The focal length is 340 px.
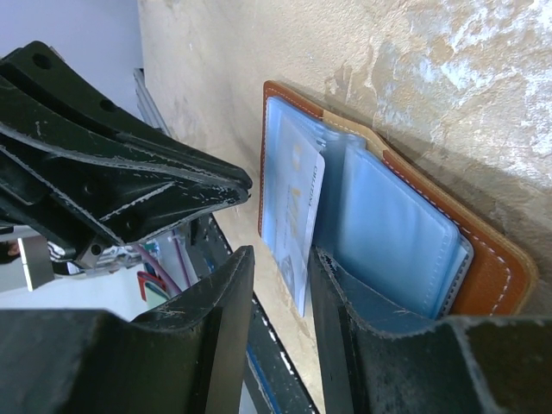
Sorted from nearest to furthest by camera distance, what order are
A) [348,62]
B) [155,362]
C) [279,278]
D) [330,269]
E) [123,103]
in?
[155,362]
[330,269]
[348,62]
[279,278]
[123,103]

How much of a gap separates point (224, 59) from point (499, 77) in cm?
20.3

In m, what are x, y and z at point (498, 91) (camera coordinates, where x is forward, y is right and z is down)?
(0.087, 0.056, -0.031)

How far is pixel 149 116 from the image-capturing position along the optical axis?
56.8 cm

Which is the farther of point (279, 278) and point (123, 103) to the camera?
point (123, 103)

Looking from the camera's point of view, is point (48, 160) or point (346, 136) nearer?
point (346, 136)

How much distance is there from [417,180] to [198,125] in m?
0.27

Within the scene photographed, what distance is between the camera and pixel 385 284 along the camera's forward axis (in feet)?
0.38

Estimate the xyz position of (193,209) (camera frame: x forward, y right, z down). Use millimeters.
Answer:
(181, -47, -2)

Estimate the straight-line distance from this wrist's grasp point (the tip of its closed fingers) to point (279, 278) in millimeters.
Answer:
86

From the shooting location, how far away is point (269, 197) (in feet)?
0.59

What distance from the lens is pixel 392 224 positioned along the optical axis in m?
0.11

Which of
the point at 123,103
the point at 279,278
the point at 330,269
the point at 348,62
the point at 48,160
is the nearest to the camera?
the point at 330,269

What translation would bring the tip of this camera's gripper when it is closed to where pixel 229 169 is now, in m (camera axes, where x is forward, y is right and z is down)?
(0.019, -0.025, -0.039)

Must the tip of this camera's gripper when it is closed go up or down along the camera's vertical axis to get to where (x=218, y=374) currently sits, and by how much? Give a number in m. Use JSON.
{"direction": "down", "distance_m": 0.018}

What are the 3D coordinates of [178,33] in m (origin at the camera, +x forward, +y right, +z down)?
(0.341, -0.106, -0.182)

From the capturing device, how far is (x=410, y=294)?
10.7cm

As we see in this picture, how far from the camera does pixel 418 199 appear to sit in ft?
0.33

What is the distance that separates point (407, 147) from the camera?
11.6 centimetres

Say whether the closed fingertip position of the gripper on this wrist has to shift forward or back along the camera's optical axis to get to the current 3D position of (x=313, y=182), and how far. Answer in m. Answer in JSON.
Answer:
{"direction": "back", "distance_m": 0.019}

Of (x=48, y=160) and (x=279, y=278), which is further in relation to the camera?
(x=279, y=278)

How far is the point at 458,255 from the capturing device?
0.09m

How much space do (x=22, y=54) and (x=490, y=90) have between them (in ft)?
0.61

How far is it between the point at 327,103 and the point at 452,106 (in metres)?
0.06

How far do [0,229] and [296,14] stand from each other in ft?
0.76

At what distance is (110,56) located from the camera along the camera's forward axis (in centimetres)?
58.6

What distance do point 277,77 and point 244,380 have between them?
28.2 centimetres
